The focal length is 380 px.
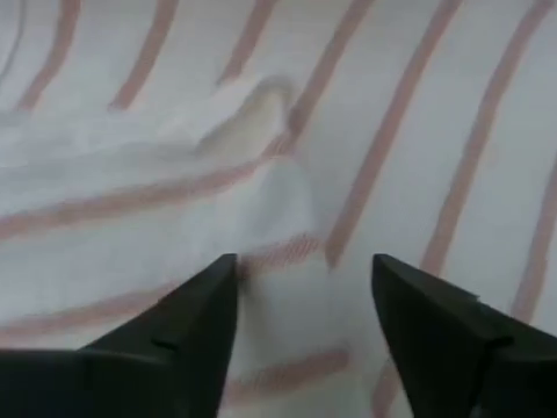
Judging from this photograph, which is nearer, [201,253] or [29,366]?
[29,366]

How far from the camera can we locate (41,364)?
0.114 feet

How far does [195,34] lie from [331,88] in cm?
6.0

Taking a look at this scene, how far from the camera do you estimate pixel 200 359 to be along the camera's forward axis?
69mm

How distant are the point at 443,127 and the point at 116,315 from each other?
0.132 m

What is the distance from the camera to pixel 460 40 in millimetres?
156

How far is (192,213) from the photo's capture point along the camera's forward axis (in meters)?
0.126

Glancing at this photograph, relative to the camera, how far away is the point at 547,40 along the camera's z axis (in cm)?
15.9

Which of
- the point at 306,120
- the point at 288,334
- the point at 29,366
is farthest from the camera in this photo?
the point at 306,120

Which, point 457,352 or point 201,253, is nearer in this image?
point 457,352

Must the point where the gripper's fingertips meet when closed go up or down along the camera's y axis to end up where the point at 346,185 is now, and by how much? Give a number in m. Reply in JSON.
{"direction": "up", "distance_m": 0.029}

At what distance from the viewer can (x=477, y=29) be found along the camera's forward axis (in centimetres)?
15.8

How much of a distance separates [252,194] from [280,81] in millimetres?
49

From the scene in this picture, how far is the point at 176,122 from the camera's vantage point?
136mm

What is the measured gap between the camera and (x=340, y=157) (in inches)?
5.34

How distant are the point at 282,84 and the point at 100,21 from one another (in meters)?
0.081

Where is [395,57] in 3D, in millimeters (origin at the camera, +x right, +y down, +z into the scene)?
(47, -61, 151)

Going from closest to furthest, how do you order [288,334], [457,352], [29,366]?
[29,366] < [457,352] < [288,334]

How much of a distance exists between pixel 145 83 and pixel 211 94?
0.026m

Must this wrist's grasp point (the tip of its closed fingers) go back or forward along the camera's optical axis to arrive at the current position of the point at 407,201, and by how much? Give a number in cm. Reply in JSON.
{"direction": "forward", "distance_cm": 2.2}

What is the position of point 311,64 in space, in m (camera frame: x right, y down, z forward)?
(0.013, -0.057, 0.149)

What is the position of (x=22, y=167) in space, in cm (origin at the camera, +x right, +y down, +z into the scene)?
(-8.9, -1.4, 12.8)

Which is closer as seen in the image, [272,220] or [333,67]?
[272,220]

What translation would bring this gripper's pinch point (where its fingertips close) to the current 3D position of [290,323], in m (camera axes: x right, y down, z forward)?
(-0.005, 0.015, 0.006)

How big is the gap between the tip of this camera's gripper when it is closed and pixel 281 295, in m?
0.013

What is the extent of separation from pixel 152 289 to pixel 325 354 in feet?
0.190

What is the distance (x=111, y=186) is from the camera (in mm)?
126
